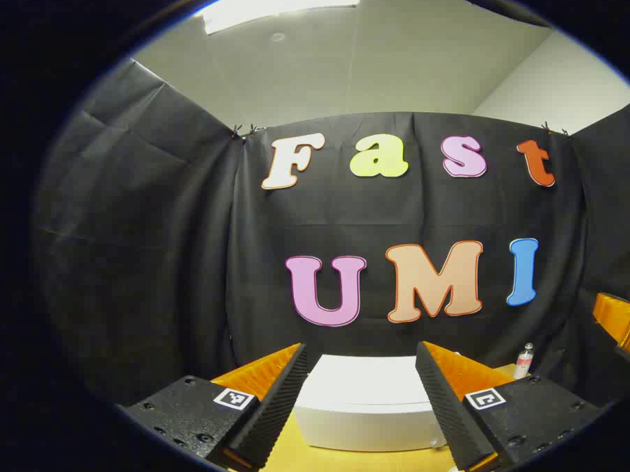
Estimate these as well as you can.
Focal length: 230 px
In the actual world, the spot at pixel (x=214, y=105) is how far from the spot at pixel (x=345, y=207)? about 83.5 inches
Tell me the depth offset from the spot at pixel (x=197, y=278) to the spot at pixel (x=356, y=110). about 43.0 inches
What's the camera depth reading for the spot at pixel (x=466, y=308)? about 22.5 inches
closer one? the spot at pixel (x=214, y=105) / the spot at pixel (x=345, y=207) the spot at pixel (x=345, y=207)
what depth is the spot at pixel (x=294, y=235) at about 32.6 inches
Compute the depth of the spot at pixel (x=402, y=214) in camera coordinates. about 28.0 inches
Could you tell me how far apart the spot at pixel (x=402, y=214) and the spot at pixel (x=294, y=235) really are? about 15.7 inches
